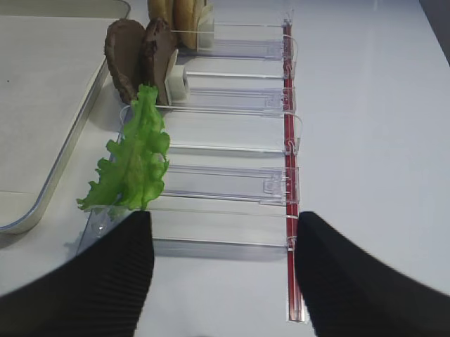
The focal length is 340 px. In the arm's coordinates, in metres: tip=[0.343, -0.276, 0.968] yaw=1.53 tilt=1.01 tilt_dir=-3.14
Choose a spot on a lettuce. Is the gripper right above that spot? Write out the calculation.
Lettuce: at (134, 162)
Going straight down, the gripper lands at: (239, 319)
Gap right in the picture ~ -0.070 m
Gap up in the picture ~ 0.089 m
Picture right, in the arm's axes = (cos(yaw), sin(yaw)) = (cos(1.53), sin(1.53)) = (0.041, 0.999)
Picture up, in the arm's axes = (-sin(yaw), cos(yaw)) = (-0.999, 0.041)
Move = gap right * picture right + gap up * picture up = -0.070 * (0.041, 0.999) + 0.089 * (-0.999, 0.041) = (-0.092, -0.066) m
Target = tip + move = (0.343, -0.276) + (-0.092, -0.066) = (0.251, -0.342) m
Distance to move = sqrt((-0.092)**2 + (-0.066)**2) = 0.113 m
Lined up (within 0.02 m)? 0.113 >= 0.02, so no
